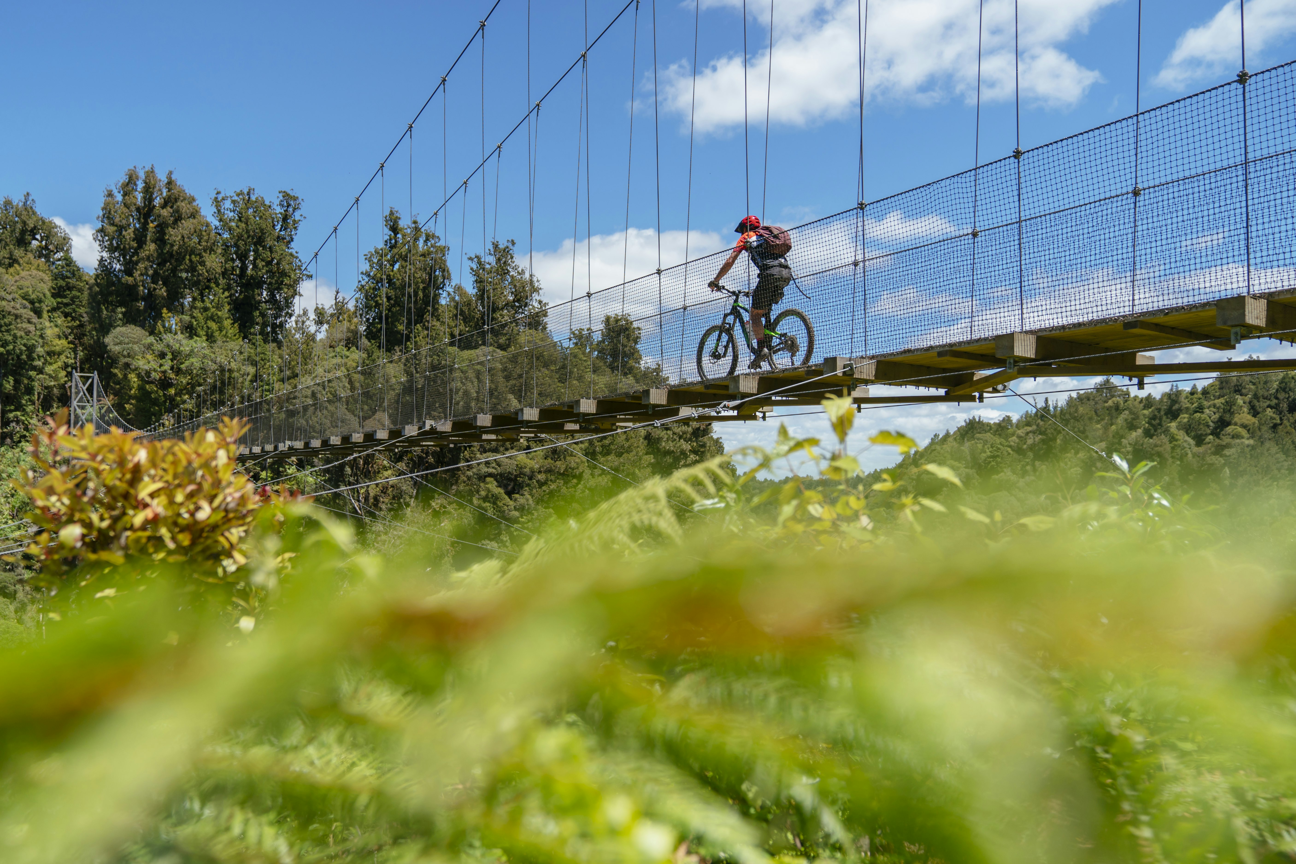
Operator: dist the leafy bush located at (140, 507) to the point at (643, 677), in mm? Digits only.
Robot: 2180
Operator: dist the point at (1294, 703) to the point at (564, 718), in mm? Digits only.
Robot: 2071
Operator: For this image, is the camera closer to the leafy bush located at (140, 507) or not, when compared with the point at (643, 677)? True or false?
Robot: false
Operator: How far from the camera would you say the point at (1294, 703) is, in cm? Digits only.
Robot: 325.9
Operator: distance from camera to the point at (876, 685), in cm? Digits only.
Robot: 328.5
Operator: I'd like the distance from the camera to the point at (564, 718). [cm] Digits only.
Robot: 333.4
